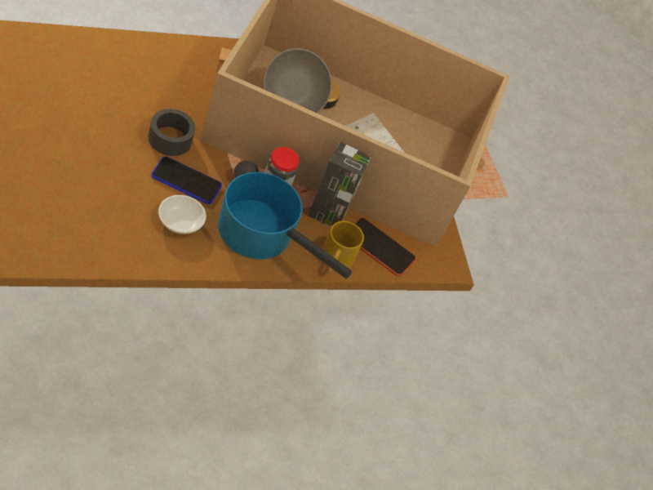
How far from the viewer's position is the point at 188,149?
2644mm

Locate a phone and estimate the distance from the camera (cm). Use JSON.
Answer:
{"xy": [384, 249], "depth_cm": 261.3}

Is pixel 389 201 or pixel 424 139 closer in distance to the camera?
pixel 389 201

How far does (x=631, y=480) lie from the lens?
3541 mm

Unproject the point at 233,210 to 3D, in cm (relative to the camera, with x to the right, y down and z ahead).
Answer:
(-20.6, -7.7, 257.1)

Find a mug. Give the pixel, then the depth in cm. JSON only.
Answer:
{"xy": [344, 242], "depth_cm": 259.2}

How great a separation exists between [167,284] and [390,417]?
122.8 cm

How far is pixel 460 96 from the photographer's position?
9.309 feet

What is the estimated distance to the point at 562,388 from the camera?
145.16 inches

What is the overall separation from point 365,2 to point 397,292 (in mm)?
1405

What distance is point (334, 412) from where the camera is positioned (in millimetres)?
3411

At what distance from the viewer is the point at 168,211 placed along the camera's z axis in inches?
99.14

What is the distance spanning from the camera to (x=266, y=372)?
343.1cm

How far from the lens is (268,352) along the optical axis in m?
3.477

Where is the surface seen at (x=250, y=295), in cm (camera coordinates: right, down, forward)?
(-23.4, 15.6, 358.8)

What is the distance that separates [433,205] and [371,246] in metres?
0.166

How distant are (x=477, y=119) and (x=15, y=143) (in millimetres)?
1110

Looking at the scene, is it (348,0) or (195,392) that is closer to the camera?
(195,392)

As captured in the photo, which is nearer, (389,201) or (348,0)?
(389,201)
